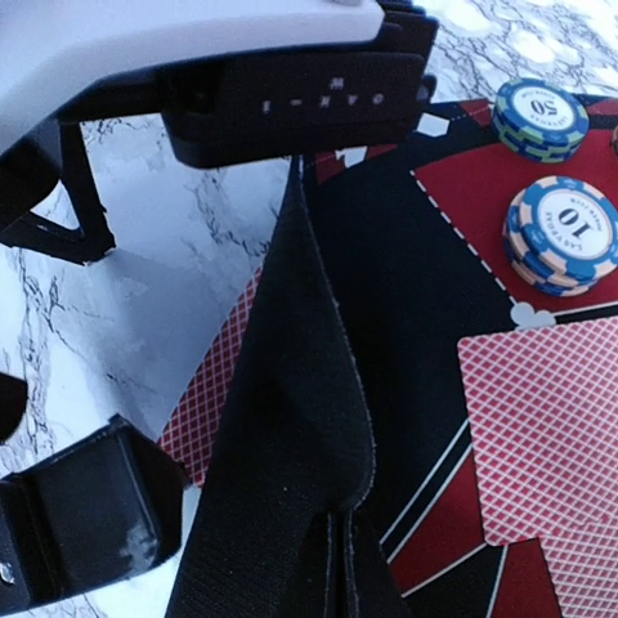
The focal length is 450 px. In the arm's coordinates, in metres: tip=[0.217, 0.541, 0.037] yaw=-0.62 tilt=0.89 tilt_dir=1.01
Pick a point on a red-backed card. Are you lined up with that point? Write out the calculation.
Red-backed card: pixel (583, 408)
Going straight down, the gripper lands at: (344, 525)
Offset right in the image ≈ 0.074 m
Offset up in the image ≈ 0.028 m
Image right, in the arm's axes = (cos(yaw), sin(yaw)) = (cos(-0.62), sin(-0.62)) = (0.814, -0.581)
Image up, in the arm's axes = (-sin(yaw), cos(yaw)) = (0.581, 0.814)
Move = offset right * image right + offset up * image up = 0.074 * (0.814, -0.581) + 0.028 * (0.581, 0.814) = (0.077, -0.020) m
Target = tip + move = (0.217, 0.541) + (0.077, -0.020) = (0.294, 0.521) m
Distance to move = sqrt(0.077^2 + (-0.020)^2) = 0.080 m
Lined up (within 0.02 m)? 0.080 >= 0.02, so no
